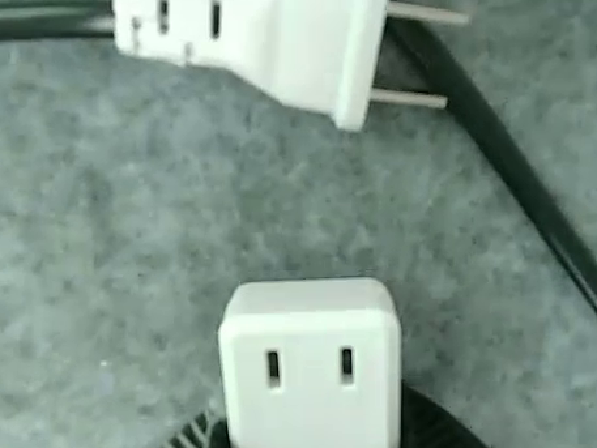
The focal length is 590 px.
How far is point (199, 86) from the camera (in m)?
0.10
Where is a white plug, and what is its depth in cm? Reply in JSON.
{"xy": [307, 348], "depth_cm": 9.3}
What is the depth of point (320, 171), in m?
0.11
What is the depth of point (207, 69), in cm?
9.9
